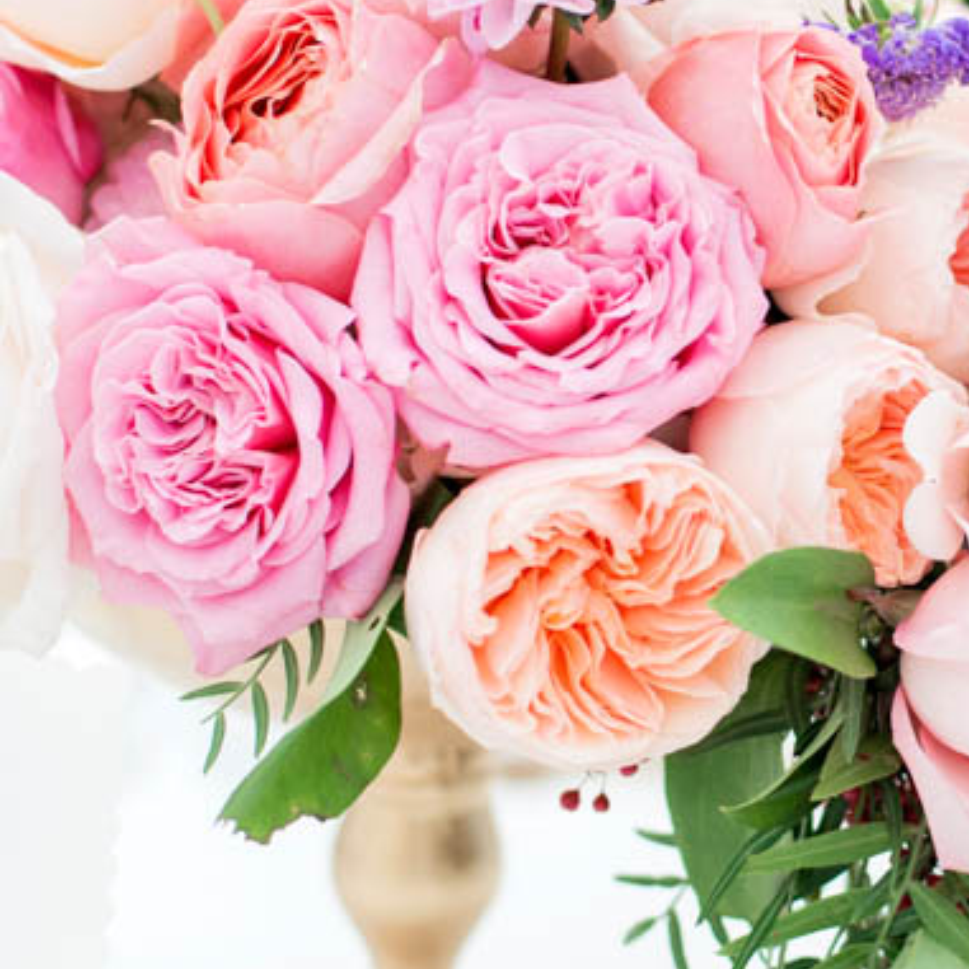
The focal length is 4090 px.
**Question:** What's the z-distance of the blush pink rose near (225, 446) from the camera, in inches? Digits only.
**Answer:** 32.4

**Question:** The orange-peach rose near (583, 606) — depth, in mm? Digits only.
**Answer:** 834

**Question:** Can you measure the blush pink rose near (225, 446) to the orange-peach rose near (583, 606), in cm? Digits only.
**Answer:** 7.9

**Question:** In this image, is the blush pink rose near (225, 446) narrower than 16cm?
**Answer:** Yes.

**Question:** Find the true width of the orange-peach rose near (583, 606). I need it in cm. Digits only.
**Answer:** 7.4

